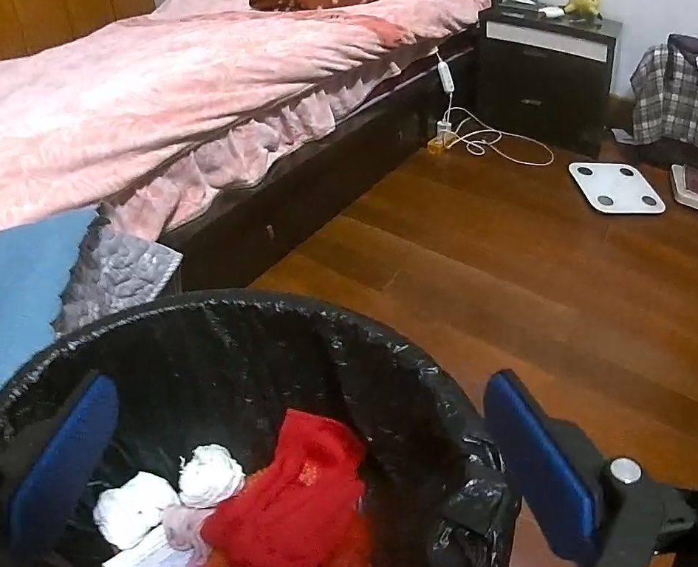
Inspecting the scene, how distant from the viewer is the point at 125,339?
326mm

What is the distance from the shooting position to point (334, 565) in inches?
9.45

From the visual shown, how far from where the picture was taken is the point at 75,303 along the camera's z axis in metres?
0.419

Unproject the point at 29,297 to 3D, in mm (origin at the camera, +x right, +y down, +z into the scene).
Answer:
(-321, 19, 375)

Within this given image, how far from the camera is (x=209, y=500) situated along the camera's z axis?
310 mm

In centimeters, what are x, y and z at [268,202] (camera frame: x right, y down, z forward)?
(-18.4, -18.6, 102.0)

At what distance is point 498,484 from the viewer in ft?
0.696

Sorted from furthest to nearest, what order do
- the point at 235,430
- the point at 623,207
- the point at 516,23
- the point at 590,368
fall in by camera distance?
1. the point at 516,23
2. the point at 623,207
3. the point at 590,368
4. the point at 235,430

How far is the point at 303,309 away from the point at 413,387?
102mm

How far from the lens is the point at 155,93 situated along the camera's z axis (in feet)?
2.585

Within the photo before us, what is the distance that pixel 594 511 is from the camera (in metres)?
0.073

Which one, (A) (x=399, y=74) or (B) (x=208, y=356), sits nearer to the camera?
(B) (x=208, y=356)

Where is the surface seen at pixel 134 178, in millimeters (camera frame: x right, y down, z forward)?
(-388, -189, 739)

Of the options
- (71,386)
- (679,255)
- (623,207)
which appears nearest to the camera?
(71,386)

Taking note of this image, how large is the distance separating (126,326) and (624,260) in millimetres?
1180

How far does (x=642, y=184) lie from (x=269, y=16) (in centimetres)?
137.0

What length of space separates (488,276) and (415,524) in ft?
2.919

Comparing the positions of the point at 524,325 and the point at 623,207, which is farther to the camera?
the point at 623,207

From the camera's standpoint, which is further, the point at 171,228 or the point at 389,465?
the point at 171,228

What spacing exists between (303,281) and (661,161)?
1.381 m

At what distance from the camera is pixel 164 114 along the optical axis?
2.558 feet

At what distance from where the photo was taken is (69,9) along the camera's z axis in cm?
237.0

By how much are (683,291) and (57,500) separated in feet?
4.200
